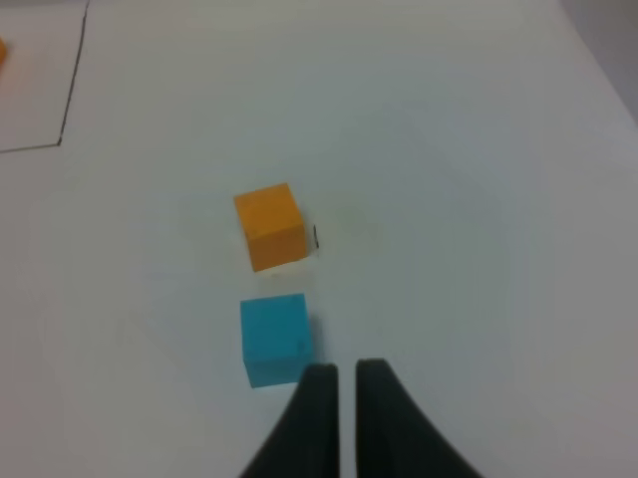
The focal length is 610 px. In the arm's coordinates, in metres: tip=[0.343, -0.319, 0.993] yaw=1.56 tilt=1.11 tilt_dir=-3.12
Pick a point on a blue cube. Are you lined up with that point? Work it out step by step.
Blue cube: pixel (276, 338)
Where the gripper would land if lowered vertically: below the image
Offset right in the image ≈ -0.035 m
Offset up in the image ≈ 0.132 m
Image right, in the arm's axes = (cos(yaw), sin(yaw)) = (cos(1.56), sin(1.56)) = (0.011, 1.000)
Image up, in the arm's axes = (-sin(yaw), cos(yaw)) = (-1.000, 0.011)
Move = offset right * image right + offset up * image up = -0.035 * (0.011, 1.000) + 0.132 * (-1.000, 0.011) = (-0.132, -0.034) m
Target = tip + move = (0.343, -0.319) + (-0.132, -0.034) = (0.211, -0.353) m
Distance to move = sqrt((-0.132)^2 + (-0.034)^2) = 0.136 m
Lined up (within 0.02 m)? 0.136 >= 0.02, so no
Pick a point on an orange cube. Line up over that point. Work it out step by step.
Orange cube: pixel (270, 226)
Where the gripper would land if lowered vertically: below the image
Offset right in the image ≈ -0.040 m
Offset up in the image ≈ 0.213 m
Image right, in the arm's axes = (cos(yaw), sin(yaw)) = (cos(1.56), sin(1.56)) = (0.011, 1.000)
Image up, in the arm's axes = (-sin(yaw), cos(yaw)) = (-1.000, 0.011)
Move = offset right * image right + offset up * image up = -0.040 * (0.011, 1.000) + 0.213 * (-1.000, 0.011) = (-0.213, -0.038) m
Target = tip + move = (0.343, -0.319) + (-0.213, -0.038) = (0.130, -0.357) m
Distance to move = sqrt((-0.213)^2 + (-0.038)^2) = 0.216 m
Lined up to begin with (within 0.02 m)? 0.216 >= 0.02, so no
